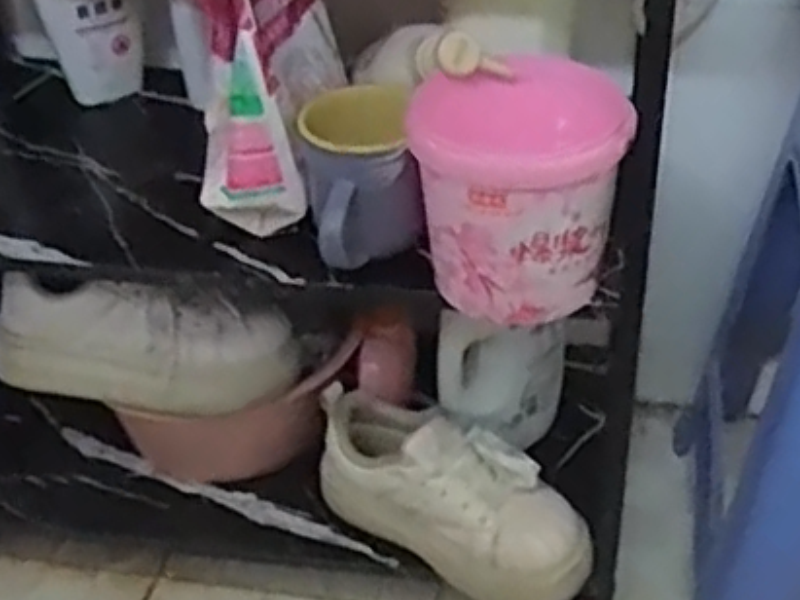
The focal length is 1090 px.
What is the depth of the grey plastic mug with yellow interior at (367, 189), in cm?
72.8
